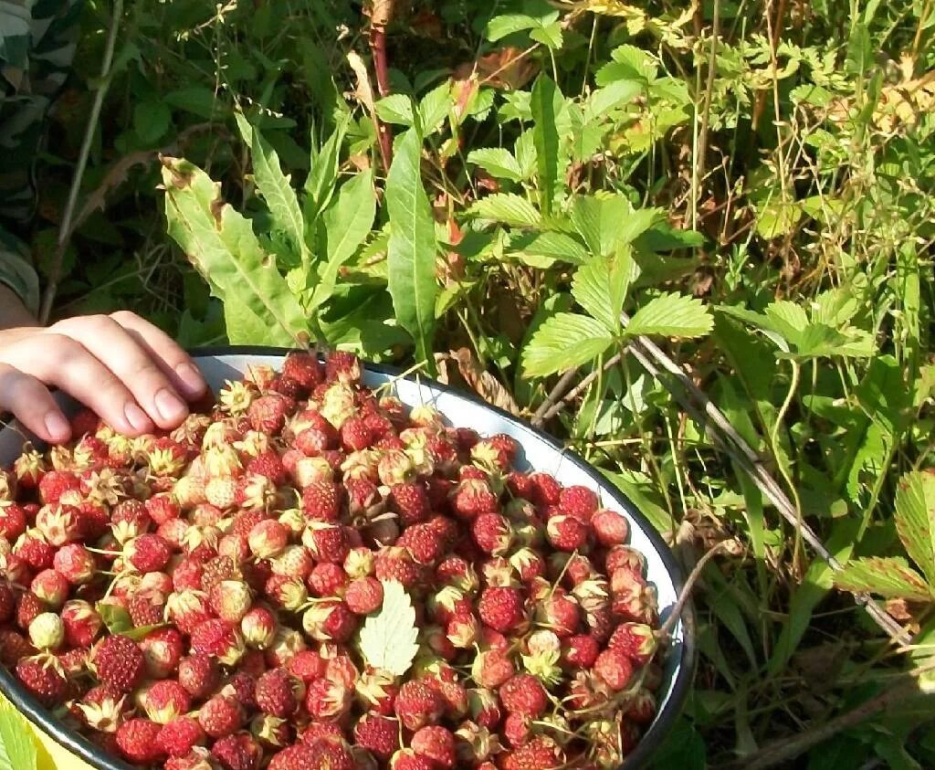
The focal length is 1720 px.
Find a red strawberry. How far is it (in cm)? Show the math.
Pixel: (119, 662)
Edges: (107, 637), (131, 690)
Size in pixels = √((131 − 107)² + (690 − 637)²) = 58 px
Real size ≈ 1.8 cm
Depth = focal length × real size / size in pixels = 1720 × 1.8 / 58 = 53.4 cm
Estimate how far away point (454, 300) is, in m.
0.762
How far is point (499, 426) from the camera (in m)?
0.645
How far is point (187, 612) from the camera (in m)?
0.545
